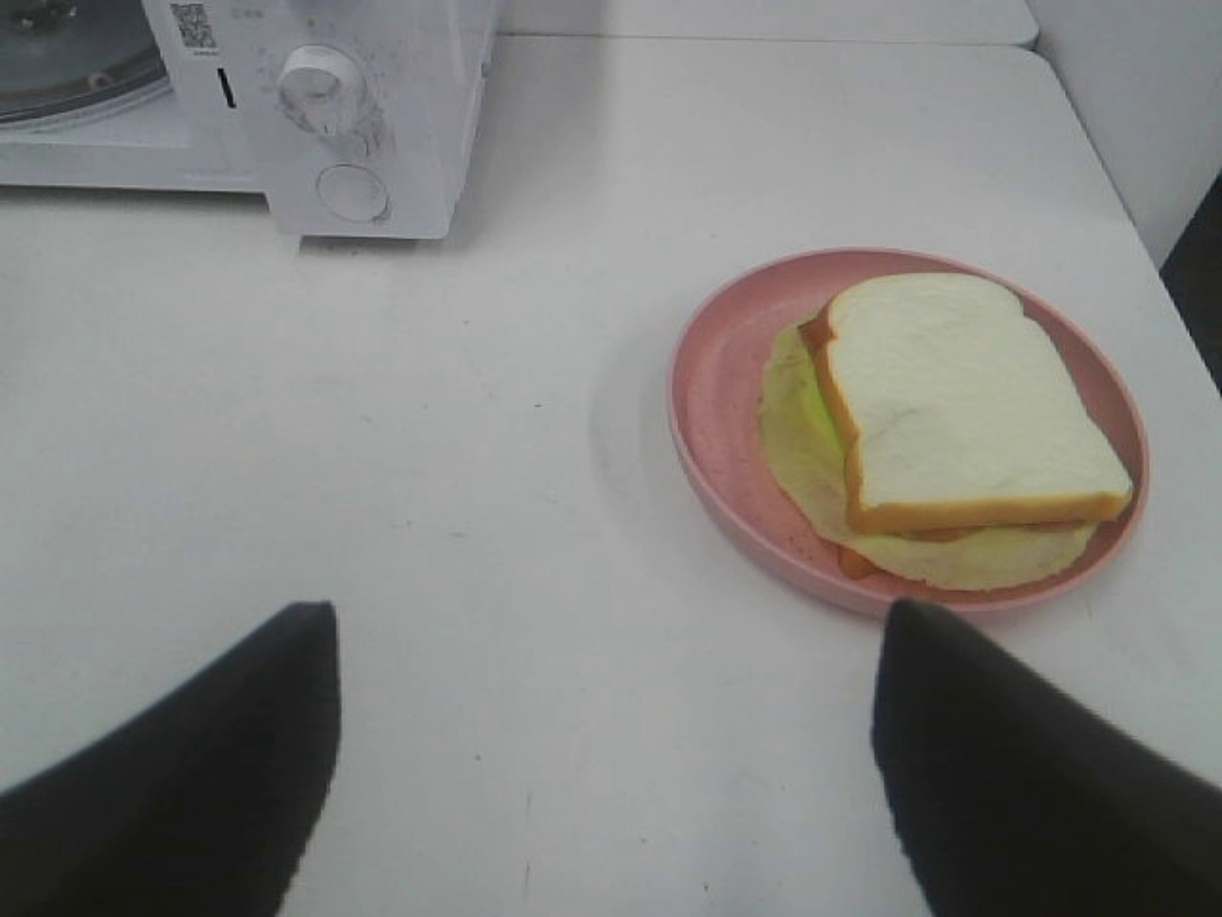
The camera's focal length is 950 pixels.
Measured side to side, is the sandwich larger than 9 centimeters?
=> Yes.
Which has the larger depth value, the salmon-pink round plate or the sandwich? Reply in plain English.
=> That would be the salmon-pink round plate.
